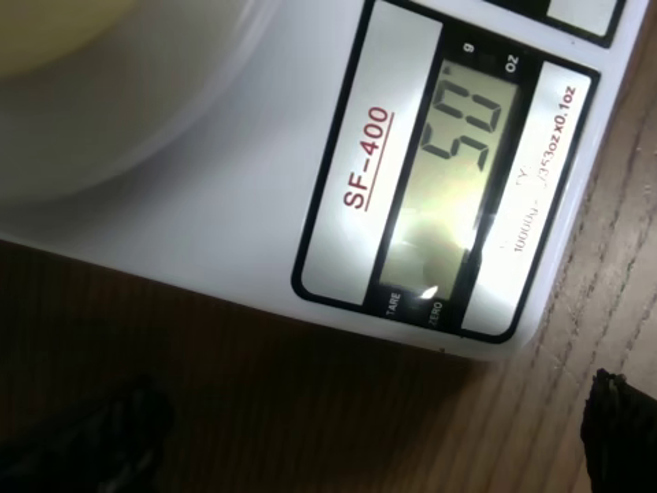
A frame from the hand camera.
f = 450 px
how much left or right till im lined up with the pale-yellow bowl located at (6, 36) -> 6.2 centimeters to the left
What is the distance that the fingertips are from the display located at (471, 100)? -> Roughly 7.0 centimeters
How far is the white scale located at (356, 204) laterally from where the fingertips are? -> 0.5 centimeters to the left
If we only count the gripper's forward direction, how far is the pale-yellow bowl located at (6, 36) from the fingertips? -> Roughly 1.1 centimeters
What forward advance puts the fingertips level with the white scale located at (356, 204)? -> Roughly 2.3 centimeters
